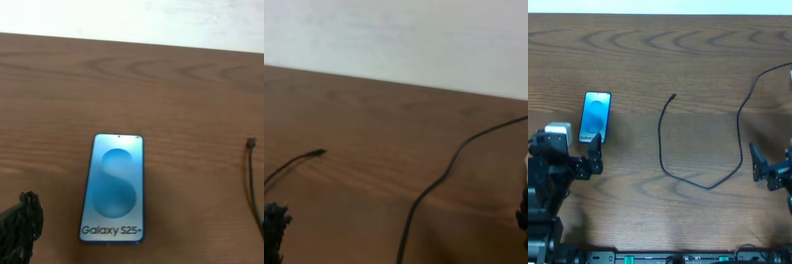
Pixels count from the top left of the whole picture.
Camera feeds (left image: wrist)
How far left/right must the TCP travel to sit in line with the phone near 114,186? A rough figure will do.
5 cm to the left, roughly.
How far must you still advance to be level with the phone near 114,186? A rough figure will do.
About 17 cm, forward only.
